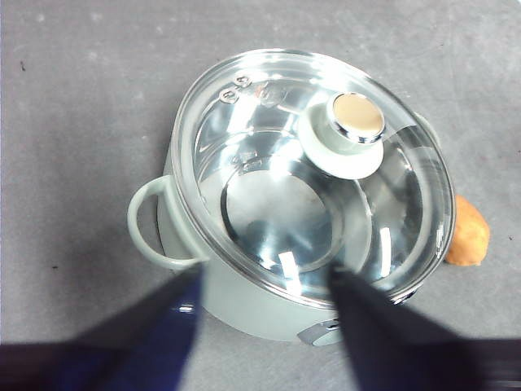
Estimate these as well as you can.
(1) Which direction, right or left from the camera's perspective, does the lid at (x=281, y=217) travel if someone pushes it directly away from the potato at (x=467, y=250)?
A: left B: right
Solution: A
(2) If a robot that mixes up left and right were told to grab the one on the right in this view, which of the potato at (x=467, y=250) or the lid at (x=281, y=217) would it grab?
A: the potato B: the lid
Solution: B
